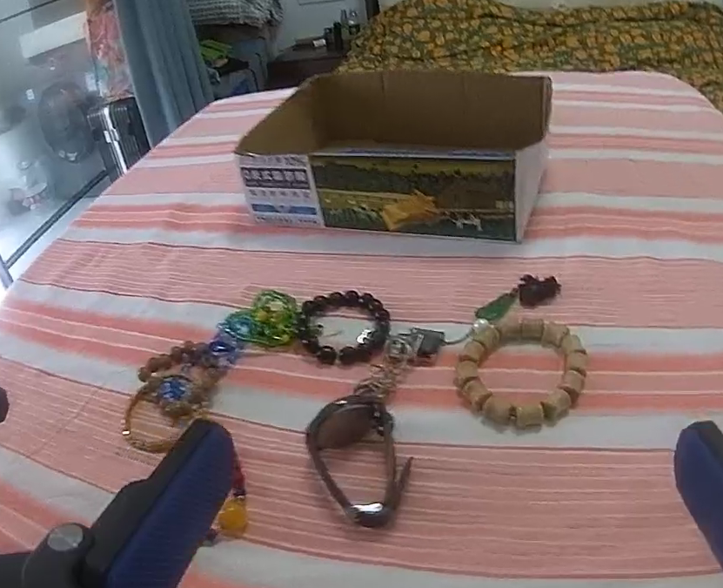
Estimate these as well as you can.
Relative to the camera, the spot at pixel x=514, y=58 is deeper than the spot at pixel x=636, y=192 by 1426mm.
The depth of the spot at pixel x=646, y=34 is 1829mm.
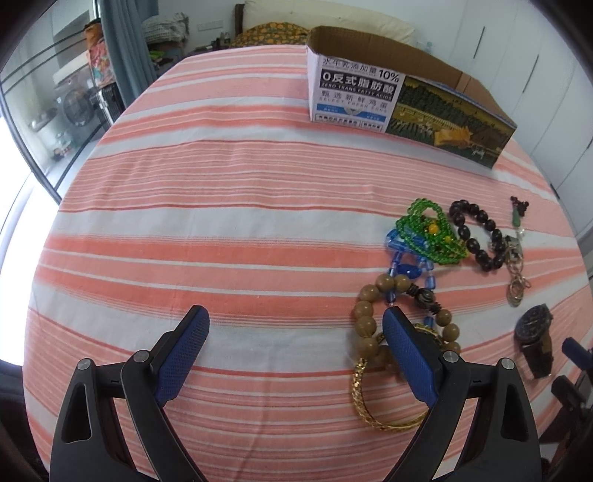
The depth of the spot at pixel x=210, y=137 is 203mm.
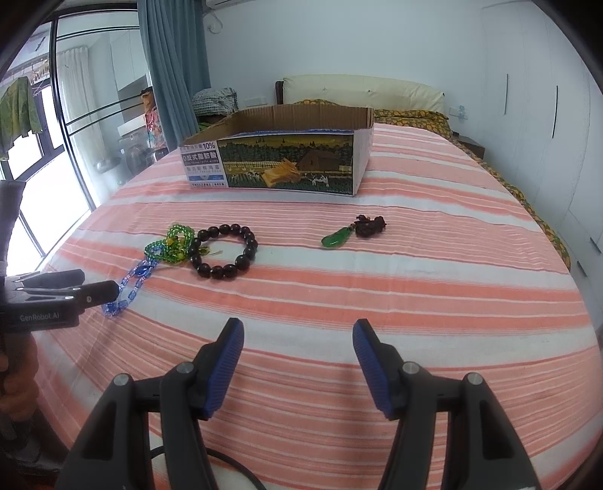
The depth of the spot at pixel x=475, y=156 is 1222mm.
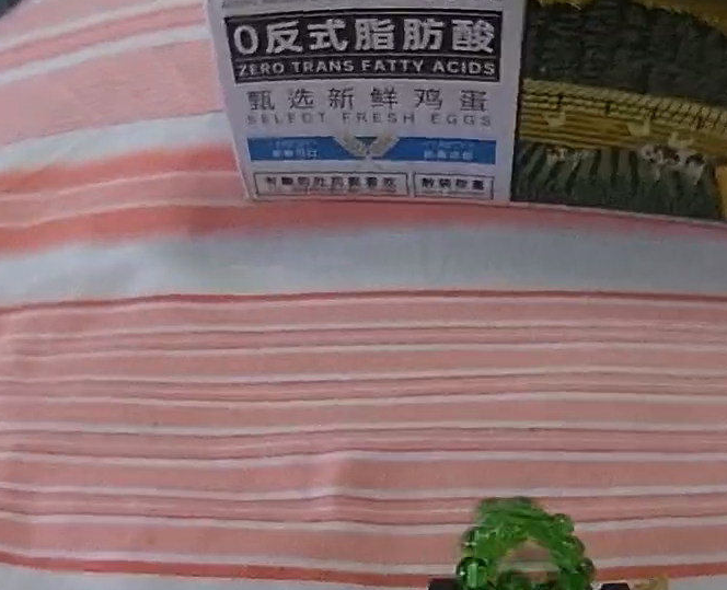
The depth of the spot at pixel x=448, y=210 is 210mm.
